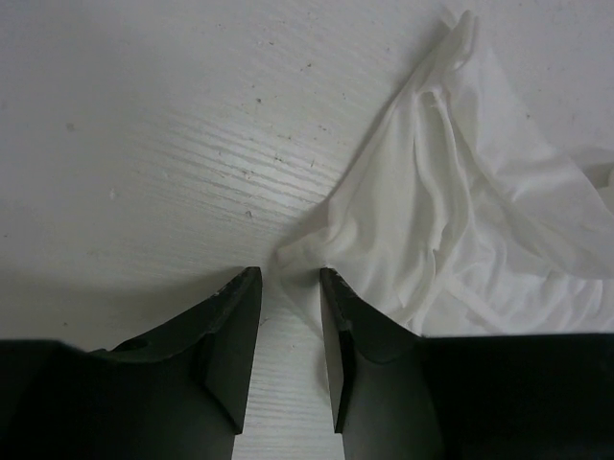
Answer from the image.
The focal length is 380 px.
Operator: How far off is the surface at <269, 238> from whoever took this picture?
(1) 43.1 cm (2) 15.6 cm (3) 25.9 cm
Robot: 2
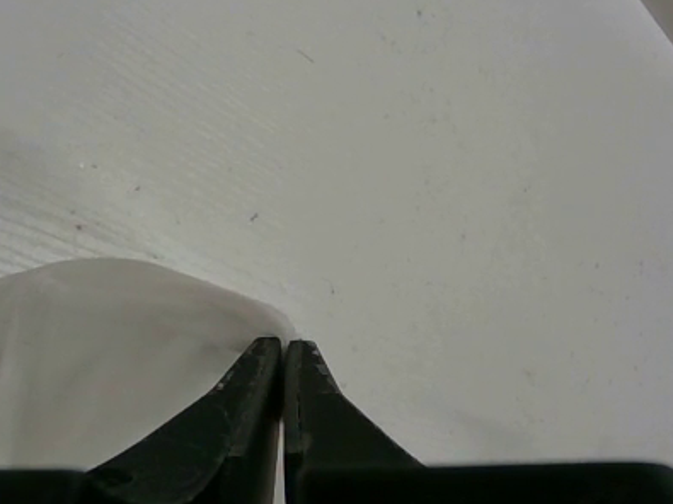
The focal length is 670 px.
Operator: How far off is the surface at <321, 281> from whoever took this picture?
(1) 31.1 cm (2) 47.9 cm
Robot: 1
